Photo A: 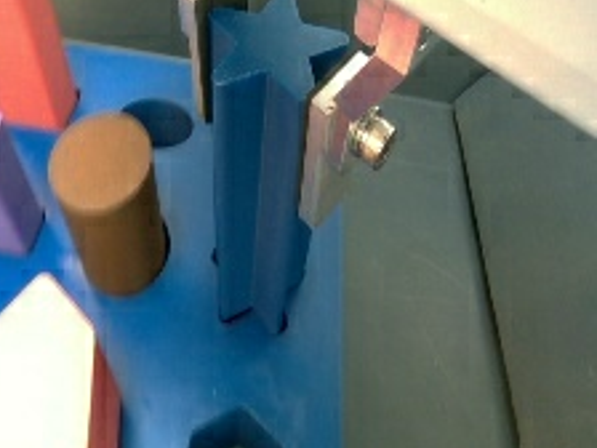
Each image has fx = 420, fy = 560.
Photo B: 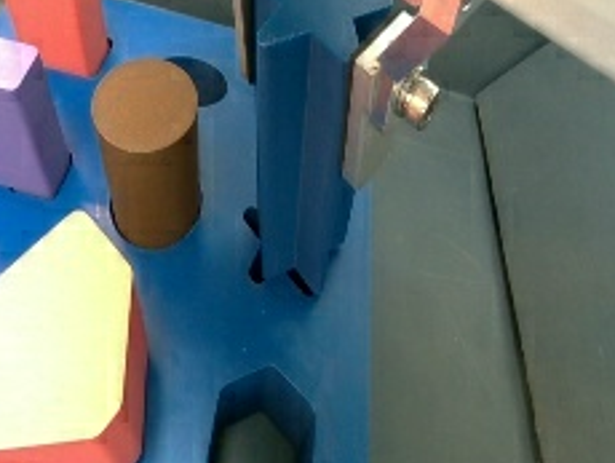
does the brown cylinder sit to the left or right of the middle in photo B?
left
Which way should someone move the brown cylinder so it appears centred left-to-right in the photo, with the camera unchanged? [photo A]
right
